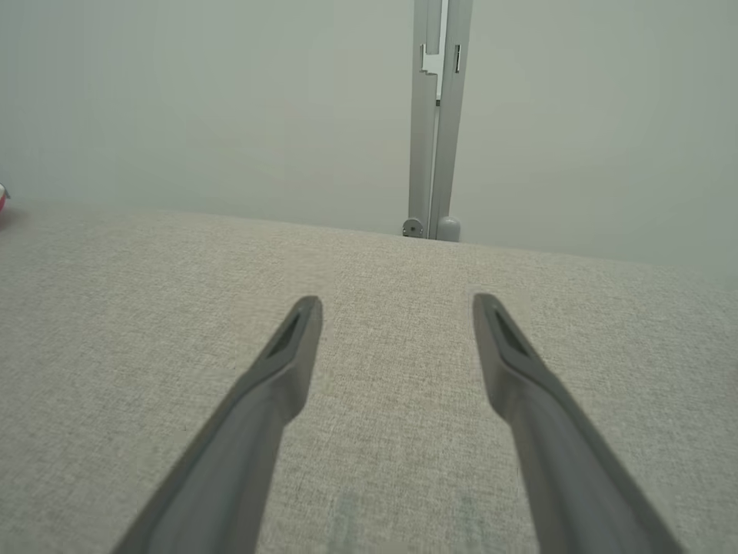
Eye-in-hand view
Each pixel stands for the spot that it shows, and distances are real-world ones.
How far from the spot at pixel x=48, y=248 is the spot at pixel x=487, y=137?
Going straight from the spot at pixel x=487, y=137 to the spot at pixel x=48, y=248 covers 50.8 centimetres.
Give the depth of the spot at pixel x=48, y=248 relative to the camera.
Along the camera's viewing axis, the spot at pixel x=48, y=248 is 33.3 centimetres out.
I'm checking: the spot at pixel x=337, y=211 further than 40 centimetres from the camera?
Yes.
Need depth of the spot at pixel x=154, y=326 from the camera.
The z-distance from the camera to the spot at pixel x=154, y=326 is 24.5 centimetres.
Has the spot at pixel x=510, y=209 got more than 80 centimetres of space between it and the camera?
No.
Do you think the spot at pixel x=368, y=209 or the spot at pixel x=487, y=137 is closer to the camera?
In the comparison between the spot at pixel x=368, y=209 and the spot at pixel x=487, y=137, the closer to the camera is the spot at pixel x=487, y=137.
